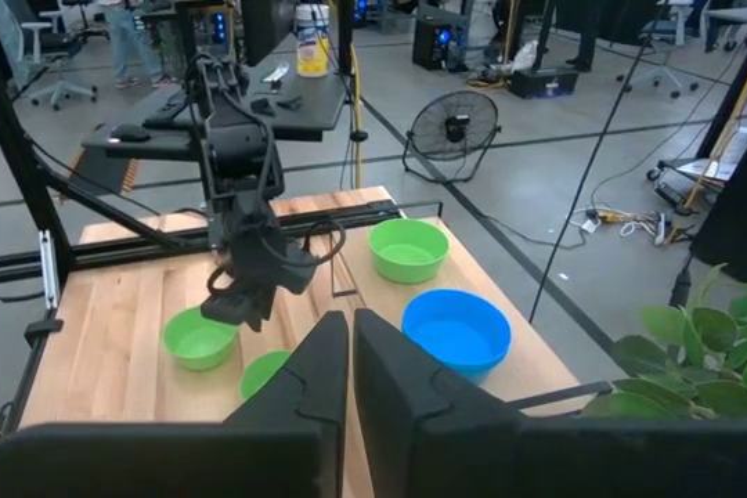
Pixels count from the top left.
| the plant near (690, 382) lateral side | right |
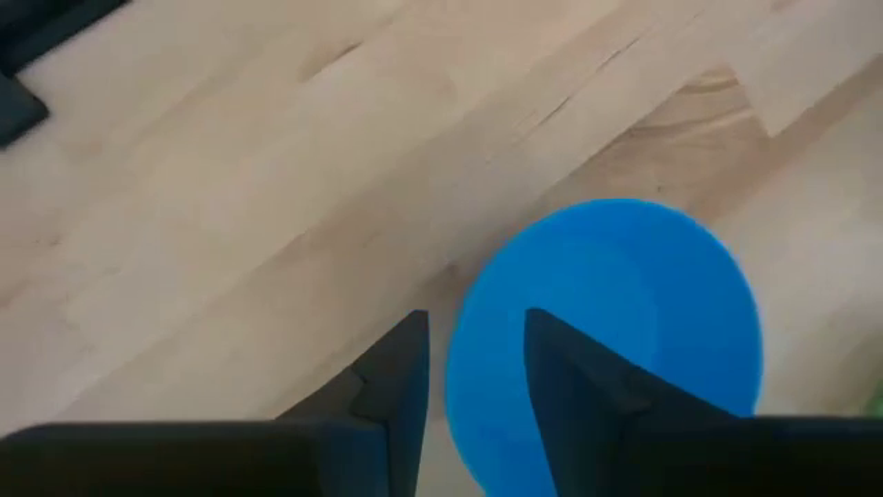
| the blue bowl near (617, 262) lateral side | right |
